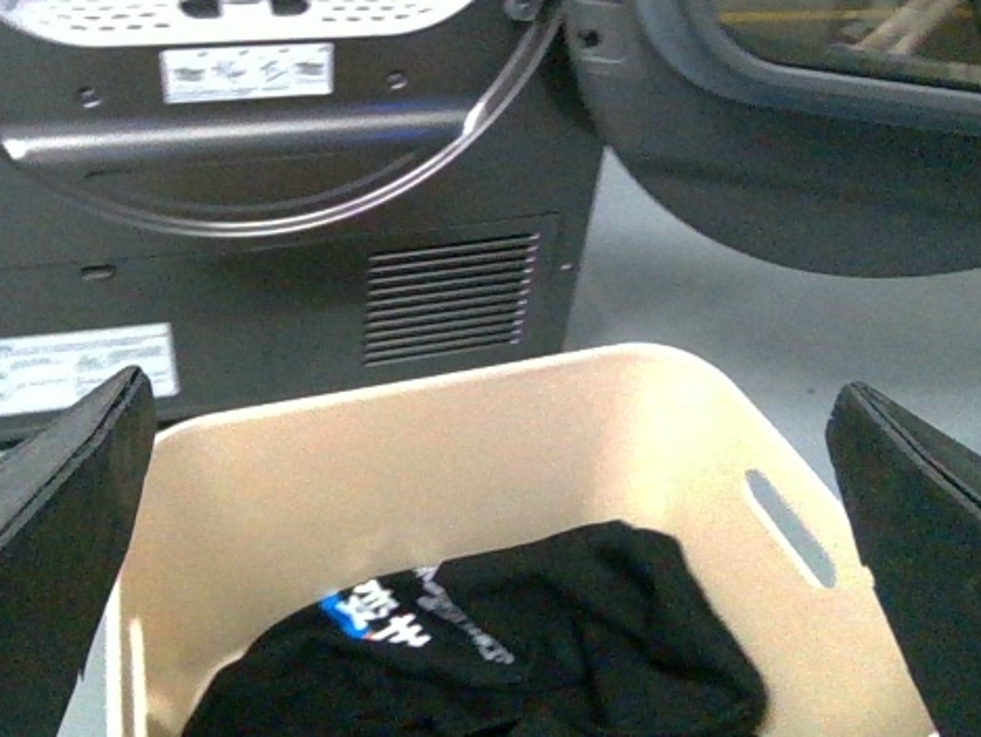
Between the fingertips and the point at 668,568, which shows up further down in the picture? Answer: The point at 668,568 is further down in the picture.
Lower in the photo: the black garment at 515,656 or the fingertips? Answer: In the photo, the black garment at 515,656 appears lower than the fingertips.
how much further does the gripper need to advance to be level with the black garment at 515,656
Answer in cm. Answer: Looks like 20.8cm.
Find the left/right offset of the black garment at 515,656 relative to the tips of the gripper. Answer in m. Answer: Looks like 0.049m to the right.
